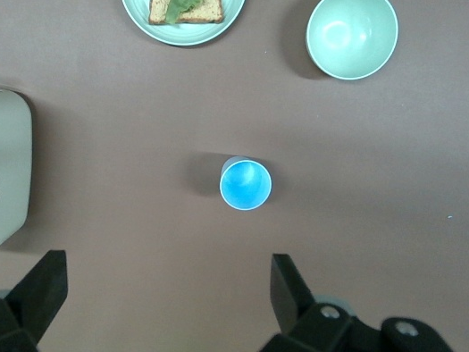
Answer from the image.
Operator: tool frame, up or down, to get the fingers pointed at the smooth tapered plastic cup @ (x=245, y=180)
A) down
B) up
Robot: A
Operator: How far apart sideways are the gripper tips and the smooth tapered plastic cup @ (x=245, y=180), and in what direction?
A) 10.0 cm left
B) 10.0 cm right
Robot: B
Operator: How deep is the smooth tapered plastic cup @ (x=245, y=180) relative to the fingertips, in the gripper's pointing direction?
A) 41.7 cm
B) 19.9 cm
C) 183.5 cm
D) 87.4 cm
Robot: A
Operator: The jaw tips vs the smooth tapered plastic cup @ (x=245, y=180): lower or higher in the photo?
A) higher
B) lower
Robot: B
